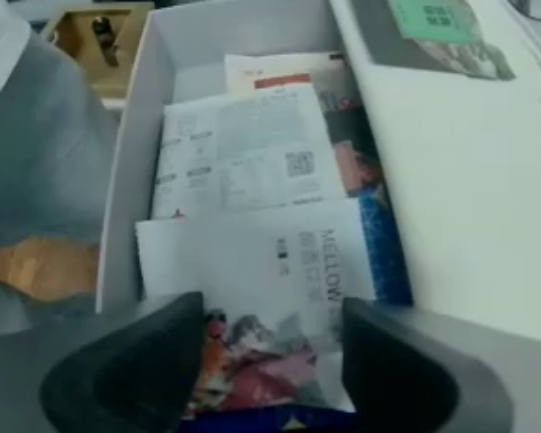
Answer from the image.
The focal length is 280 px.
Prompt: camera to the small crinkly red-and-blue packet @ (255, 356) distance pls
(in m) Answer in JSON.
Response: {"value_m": 0.108}

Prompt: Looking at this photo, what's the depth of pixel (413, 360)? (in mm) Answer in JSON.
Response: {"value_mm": 59}

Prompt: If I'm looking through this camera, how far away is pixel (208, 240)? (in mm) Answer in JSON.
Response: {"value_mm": 117}

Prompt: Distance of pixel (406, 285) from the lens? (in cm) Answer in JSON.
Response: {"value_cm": 10.9}

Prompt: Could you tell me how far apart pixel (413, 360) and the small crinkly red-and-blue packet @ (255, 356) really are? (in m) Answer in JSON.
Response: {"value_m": 0.066}

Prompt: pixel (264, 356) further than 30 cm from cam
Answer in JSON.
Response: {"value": false}

